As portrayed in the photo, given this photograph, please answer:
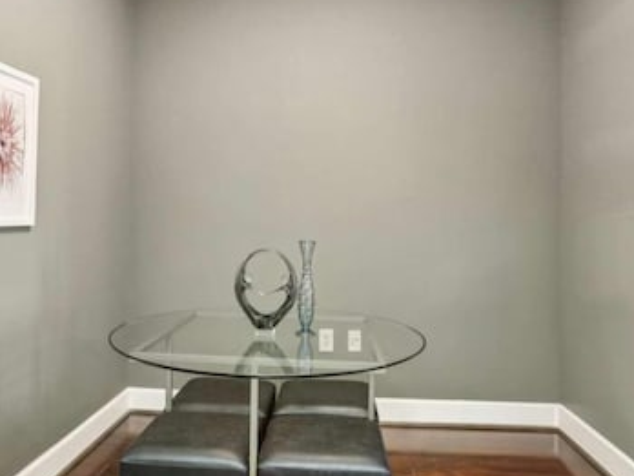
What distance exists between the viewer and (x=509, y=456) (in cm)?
271

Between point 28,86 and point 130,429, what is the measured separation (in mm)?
1843

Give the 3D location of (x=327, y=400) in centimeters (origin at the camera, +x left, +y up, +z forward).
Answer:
(-3, -62, 214)

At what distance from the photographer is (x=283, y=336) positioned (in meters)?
2.04

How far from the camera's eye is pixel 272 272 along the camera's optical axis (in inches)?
121

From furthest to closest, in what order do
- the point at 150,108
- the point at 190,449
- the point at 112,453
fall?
the point at 150,108 > the point at 112,453 > the point at 190,449

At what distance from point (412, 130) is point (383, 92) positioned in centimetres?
27

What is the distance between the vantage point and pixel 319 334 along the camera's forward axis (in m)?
2.06

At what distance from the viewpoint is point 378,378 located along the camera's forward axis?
10.2 feet

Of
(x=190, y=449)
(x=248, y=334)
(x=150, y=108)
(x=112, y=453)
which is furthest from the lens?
(x=150, y=108)

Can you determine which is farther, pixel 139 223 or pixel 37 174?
pixel 139 223

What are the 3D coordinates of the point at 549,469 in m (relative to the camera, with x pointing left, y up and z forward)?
(-1.05, -1.05, 2.59)

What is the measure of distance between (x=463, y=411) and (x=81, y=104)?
2.52 metres

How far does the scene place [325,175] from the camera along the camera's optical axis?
3.06 m

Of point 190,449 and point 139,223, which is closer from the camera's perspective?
point 190,449

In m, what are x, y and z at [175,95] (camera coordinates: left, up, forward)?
(0.82, 0.82, 3.10)

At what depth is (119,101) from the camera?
2.91m

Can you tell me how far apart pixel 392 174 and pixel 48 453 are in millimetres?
2127

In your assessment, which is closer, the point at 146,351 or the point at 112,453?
the point at 146,351

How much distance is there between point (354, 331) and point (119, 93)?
183 cm

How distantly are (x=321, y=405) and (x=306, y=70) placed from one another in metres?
1.83

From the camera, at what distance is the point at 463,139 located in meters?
3.03

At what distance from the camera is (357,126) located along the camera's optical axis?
304 cm
